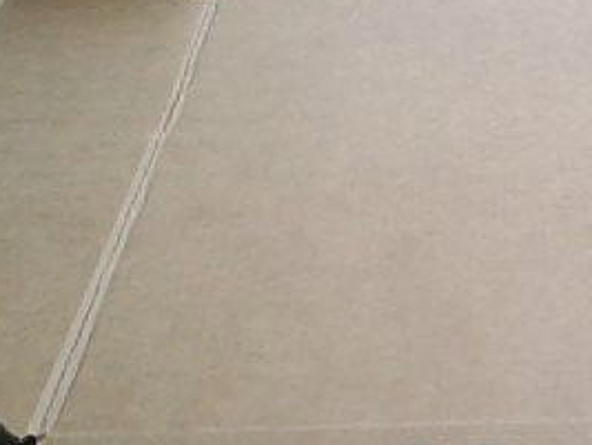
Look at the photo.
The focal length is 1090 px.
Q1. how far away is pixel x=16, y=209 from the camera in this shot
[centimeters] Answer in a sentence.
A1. The range from the camera to pixel x=16, y=209 is 41.9cm.

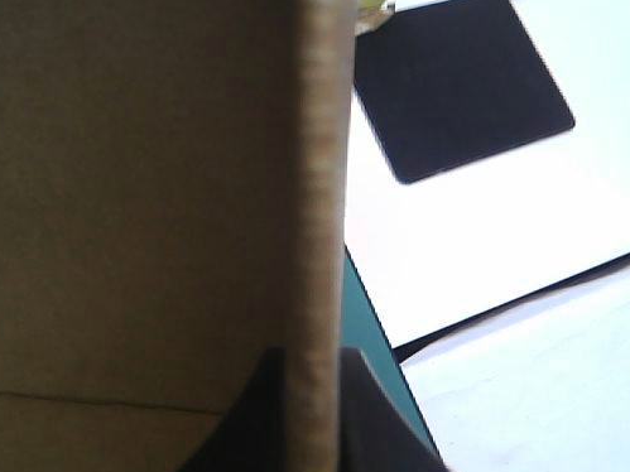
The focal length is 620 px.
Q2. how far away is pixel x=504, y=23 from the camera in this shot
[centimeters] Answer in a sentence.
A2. The range from the camera to pixel x=504, y=23 is 56.8cm.

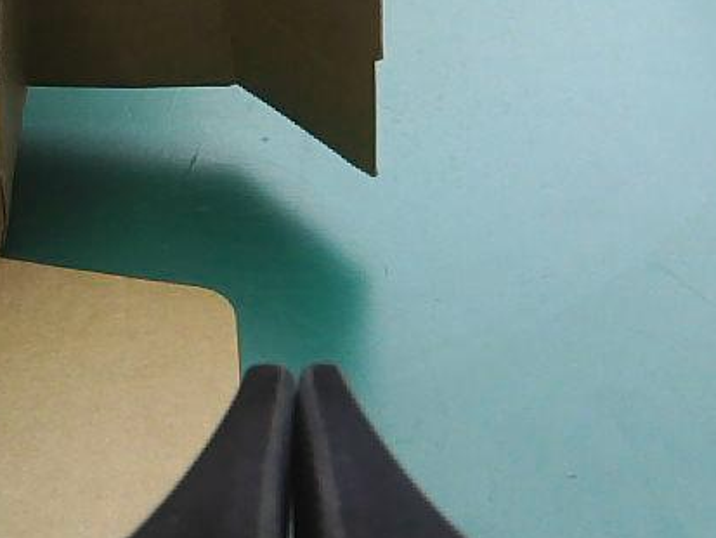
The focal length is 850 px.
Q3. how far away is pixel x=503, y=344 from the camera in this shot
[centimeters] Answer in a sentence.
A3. The range from the camera to pixel x=503, y=344 is 33.3cm.

